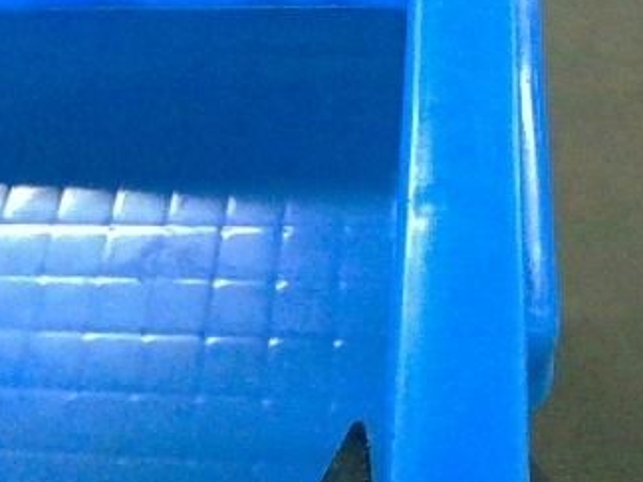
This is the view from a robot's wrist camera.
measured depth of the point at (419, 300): 0.09 m
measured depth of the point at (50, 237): 0.29 m
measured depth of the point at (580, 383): 0.40 m
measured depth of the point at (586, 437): 0.38 m
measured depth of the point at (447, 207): 0.09 m
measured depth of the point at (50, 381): 0.26 m
